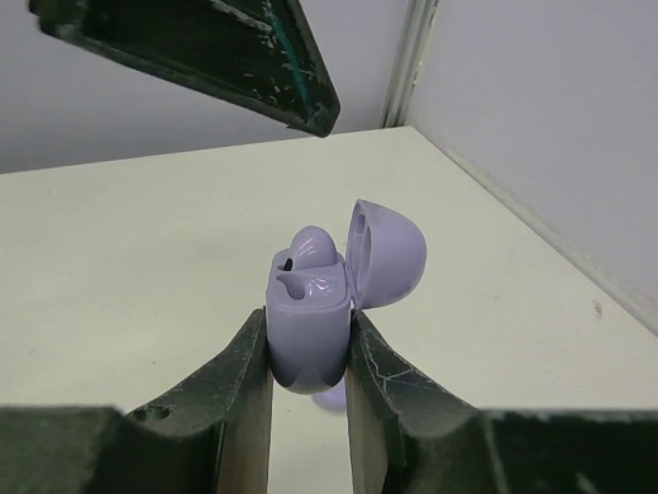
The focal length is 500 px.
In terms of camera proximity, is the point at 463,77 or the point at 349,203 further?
the point at 463,77

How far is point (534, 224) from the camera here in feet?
2.252

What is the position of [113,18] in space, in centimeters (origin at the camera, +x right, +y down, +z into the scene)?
(-5.8, -6.1, 13.2)

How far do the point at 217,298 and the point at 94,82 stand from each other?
0.359 metres

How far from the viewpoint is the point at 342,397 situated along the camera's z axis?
420 mm

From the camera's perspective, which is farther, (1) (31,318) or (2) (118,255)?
(2) (118,255)

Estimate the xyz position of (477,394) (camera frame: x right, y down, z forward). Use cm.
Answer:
(14.1, 14.0, 46.6)

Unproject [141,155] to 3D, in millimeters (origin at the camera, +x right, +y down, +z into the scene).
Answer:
(-282, -138, 738)

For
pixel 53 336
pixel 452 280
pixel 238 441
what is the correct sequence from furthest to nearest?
pixel 452 280, pixel 53 336, pixel 238 441

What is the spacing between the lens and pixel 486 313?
21.70 inches

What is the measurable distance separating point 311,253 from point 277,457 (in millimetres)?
304

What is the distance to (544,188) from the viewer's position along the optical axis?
0.670m

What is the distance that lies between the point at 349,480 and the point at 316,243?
1.013 ft

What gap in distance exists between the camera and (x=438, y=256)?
0.614 meters

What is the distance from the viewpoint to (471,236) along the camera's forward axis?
657 mm

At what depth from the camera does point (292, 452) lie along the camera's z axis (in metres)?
0.392

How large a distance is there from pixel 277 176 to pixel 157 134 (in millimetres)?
199

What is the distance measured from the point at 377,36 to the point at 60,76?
1.544 ft

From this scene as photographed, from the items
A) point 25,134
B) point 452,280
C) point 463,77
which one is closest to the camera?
point 452,280

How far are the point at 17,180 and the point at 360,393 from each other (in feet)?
2.129

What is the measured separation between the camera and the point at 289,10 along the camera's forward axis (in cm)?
14.6

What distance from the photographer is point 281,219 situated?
2.041 ft

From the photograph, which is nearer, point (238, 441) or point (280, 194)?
point (238, 441)
